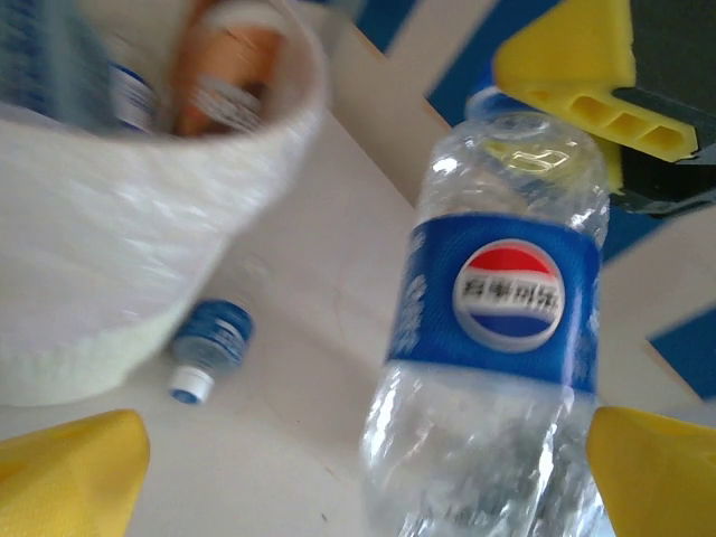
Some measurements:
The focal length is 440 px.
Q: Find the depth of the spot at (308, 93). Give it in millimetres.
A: 246mm.
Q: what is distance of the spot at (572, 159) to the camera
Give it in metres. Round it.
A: 0.12m.
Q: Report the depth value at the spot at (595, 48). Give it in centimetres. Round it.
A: 12cm.
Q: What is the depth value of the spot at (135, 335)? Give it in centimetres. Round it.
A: 31cm.
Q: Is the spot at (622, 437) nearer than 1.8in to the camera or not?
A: No.
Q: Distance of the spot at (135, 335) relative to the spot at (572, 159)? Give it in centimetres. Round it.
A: 29cm.
